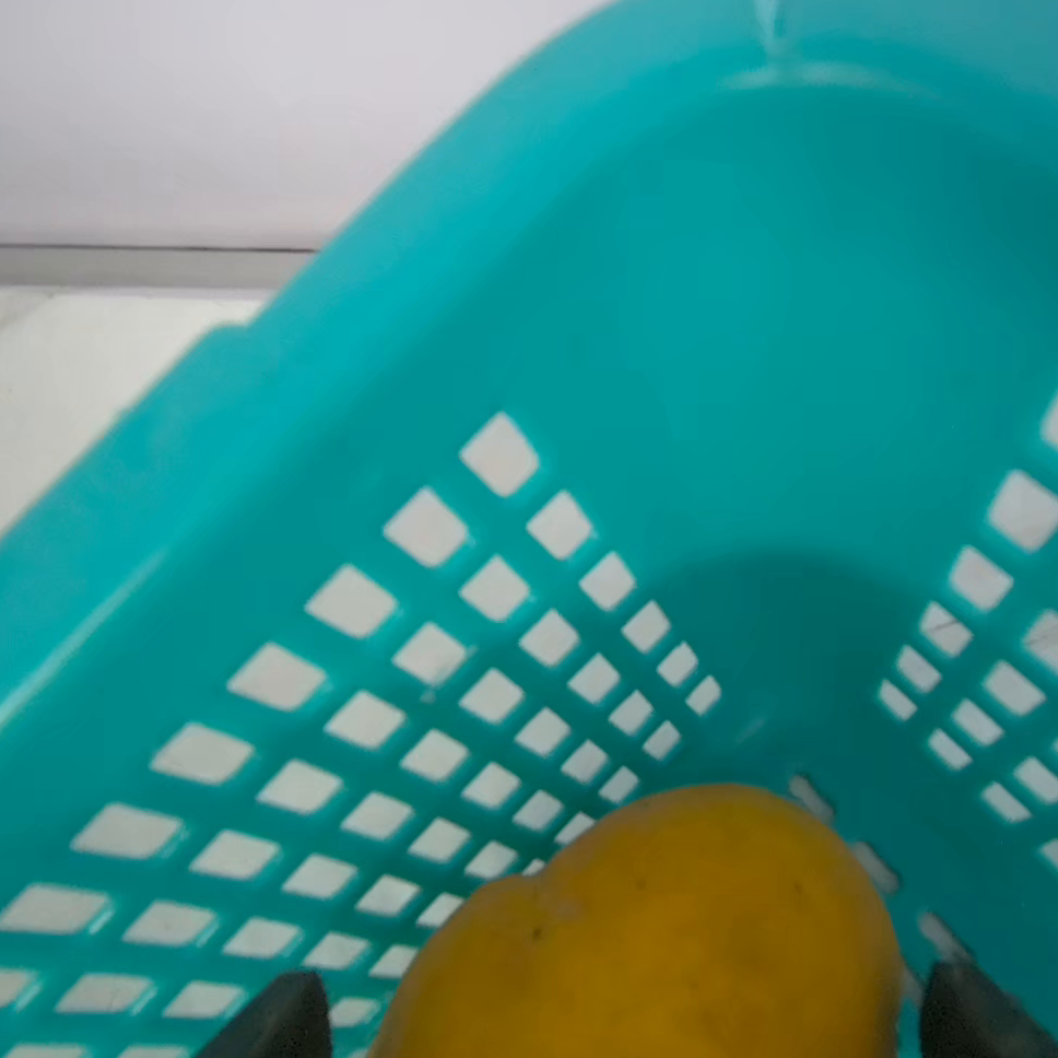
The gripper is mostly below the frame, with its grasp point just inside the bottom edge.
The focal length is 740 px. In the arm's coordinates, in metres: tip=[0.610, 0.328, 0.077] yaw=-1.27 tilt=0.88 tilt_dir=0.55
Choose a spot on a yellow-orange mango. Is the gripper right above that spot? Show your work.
Yellow-orange mango: at (636, 1030)
Spot straight below the gripper: (607, 1004)
Gap right in the picture ≈ 0.007 m
Gap up in the picture ≈ -0.002 m
Picture right, in the arm's axes = (cos(yaw), sin(yaw)) = (cos(-1.27), sin(-1.27)) = (0.296, -0.955)
Picture up, in the arm's axes = (-sin(yaw), cos(yaw)) = (0.955, 0.296)
Move = gap right × picture right + gap up × picture up = 0.007 × (0.296, -0.955) + (-0.002) × (0.955, 0.296) = (0.000, -0.007) m
New position = tip + move = (0.610, 0.328) + (0.000, -0.007) = (0.610, 0.321) m
Distance to move = √(0.000² + (-0.007)²) = 0.007 m
Lined up (within 0.02 m)? 0.007 < 0.02, so yes
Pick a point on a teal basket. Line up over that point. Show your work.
Teal basket: at (830, 177)
Spot straight below the gripper: (607, 1004)
Gap right in the picture ≈ 0.035 m
Gap up in the picture ≈ 0.063 m
Picture right, in the arm's axes = (cos(yaw), sin(yaw)) = (cos(-1.27), sin(-1.27)) = (0.296, -0.955)
Picture up, in the arm's axes = (-sin(yaw), cos(yaw)) = (0.955, 0.296)
Move = gap right × picture right + gap up × picture up = 0.035 × (0.296, -0.955) + 0.063 × (0.955, 0.296) = (0.071, -0.015) m
New position = tip + move = (0.610, 0.328) + (0.071, -0.015) = (0.681, 0.313) m
Distance to move = √(0.071² + (-0.015)²) = 0.073 m
Lined up already (within 0.02 m)? 0.073 ≥ 0.02, so no
